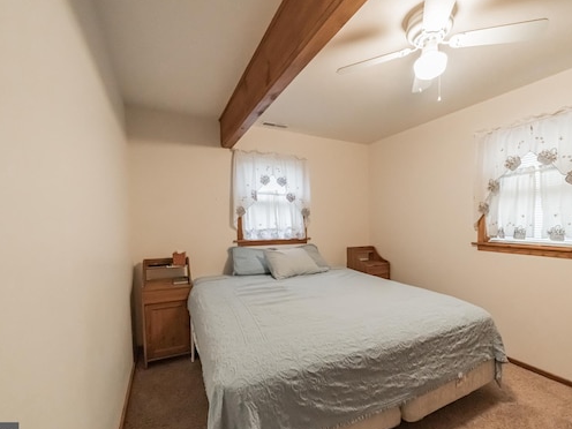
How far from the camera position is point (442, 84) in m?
1.95

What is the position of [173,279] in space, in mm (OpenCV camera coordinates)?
(-1084, 633, 2703)

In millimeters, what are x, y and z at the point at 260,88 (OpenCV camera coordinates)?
(-154, -827, 1655)

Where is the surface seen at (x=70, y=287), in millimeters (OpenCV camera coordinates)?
(-713, 242, 953)

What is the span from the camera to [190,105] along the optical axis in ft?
8.49

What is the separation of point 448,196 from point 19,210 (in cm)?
307

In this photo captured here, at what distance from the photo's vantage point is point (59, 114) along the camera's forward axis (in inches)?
34.3

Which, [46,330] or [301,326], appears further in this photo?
[301,326]

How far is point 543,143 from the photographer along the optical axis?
1829mm

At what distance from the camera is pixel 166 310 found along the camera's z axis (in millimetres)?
2423

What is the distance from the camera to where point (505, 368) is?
209 centimetres

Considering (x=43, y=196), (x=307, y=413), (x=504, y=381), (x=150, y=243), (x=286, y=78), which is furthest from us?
(x=150, y=243)

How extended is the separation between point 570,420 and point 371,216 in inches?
102

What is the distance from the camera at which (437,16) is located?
42.0 inches

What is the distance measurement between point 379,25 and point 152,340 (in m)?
2.89

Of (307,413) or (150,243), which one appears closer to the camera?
(307,413)

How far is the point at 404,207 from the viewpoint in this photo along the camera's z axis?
316cm

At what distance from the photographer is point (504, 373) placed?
2016mm

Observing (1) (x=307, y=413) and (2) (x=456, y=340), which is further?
(2) (x=456, y=340)

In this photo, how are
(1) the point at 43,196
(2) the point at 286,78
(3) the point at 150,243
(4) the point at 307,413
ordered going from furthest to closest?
(3) the point at 150,243
(2) the point at 286,78
(4) the point at 307,413
(1) the point at 43,196

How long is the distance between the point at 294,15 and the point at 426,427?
2.40m

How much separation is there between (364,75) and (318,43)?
2.95ft

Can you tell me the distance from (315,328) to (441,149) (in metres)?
2.36
